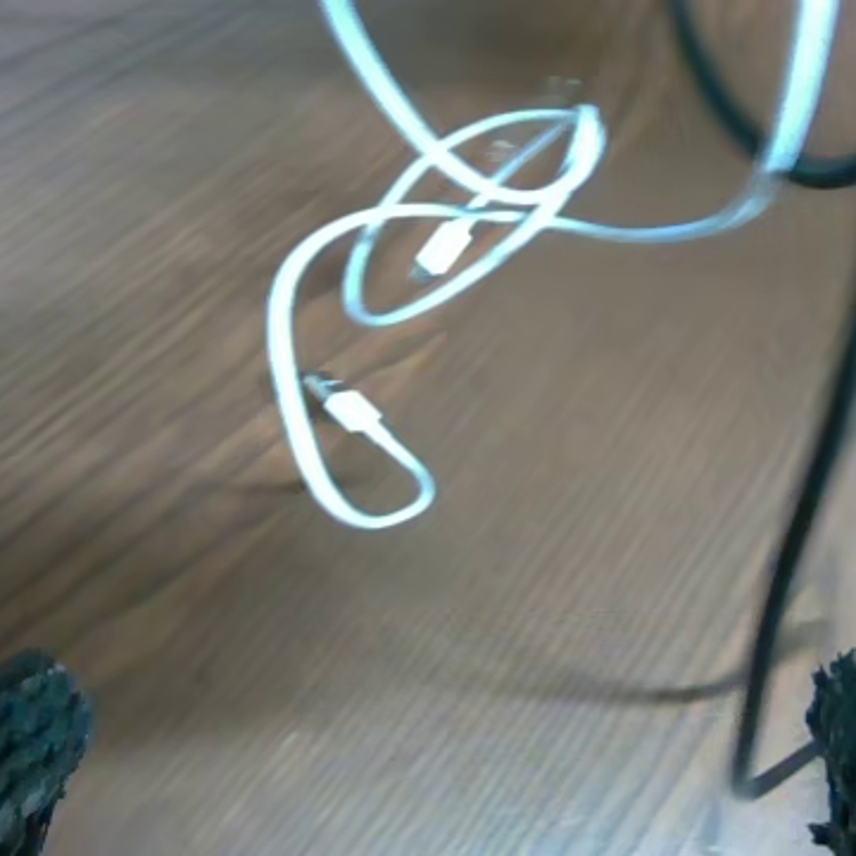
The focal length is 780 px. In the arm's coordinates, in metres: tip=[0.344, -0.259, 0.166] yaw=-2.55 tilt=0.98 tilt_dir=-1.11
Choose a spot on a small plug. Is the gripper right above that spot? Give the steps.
Small plug: at (360, 417)
Where the gripper would land: (345, 794)
Offset right in the image ~ -0.005 m
Offset up in the image ~ 0.133 m
Image right, in the arm's axes = (cos(yaw), sin(yaw)) = (cos(-2.55), sin(-2.55)) = (-0.830, -0.558)
Image up, in the arm's axes = (-sin(yaw), cos(yaw)) = (0.558, -0.830)
Move = offset right * image right + offset up * image up = -0.005 * (-0.830, -0.558) + 0.133 * (0.558, -0.830) = (0.078, -0.108) m
Target = tip + move = (0.344, -0.259) + (0.078, -0.108) = (0.422, -0.367) m
Length of the move = sqrt(0.078**2 + (-0.108)**2) = 0.133 m
Lined up (within 0.02 m)? 0.133 >= 0.02, so no
